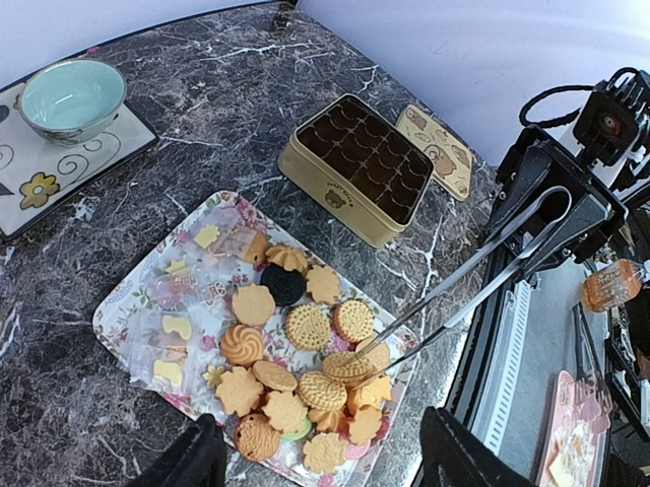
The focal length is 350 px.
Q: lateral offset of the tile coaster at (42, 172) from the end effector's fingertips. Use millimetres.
Roughly 294 millimetres left for the tile coaster at (42, 172).
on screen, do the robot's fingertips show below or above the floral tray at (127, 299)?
In the frame, the robot's fingertips are below the floral tray at (127, 299).
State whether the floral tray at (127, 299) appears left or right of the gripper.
Going by the photo, left.
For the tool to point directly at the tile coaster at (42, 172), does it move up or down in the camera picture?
Up, toward the tile coaster at (42, 172).
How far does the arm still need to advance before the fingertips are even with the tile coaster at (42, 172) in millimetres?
Roughly 226 millimetres ahead of the tips.
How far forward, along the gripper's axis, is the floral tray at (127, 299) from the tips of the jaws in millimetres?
Estimated 174 millimetres.
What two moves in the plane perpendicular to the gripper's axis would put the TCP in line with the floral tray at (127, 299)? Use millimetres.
To center the floral tray at (127, 299) on the tool axis, the gripper moves 175 millimetres left and 73 millimetres down.
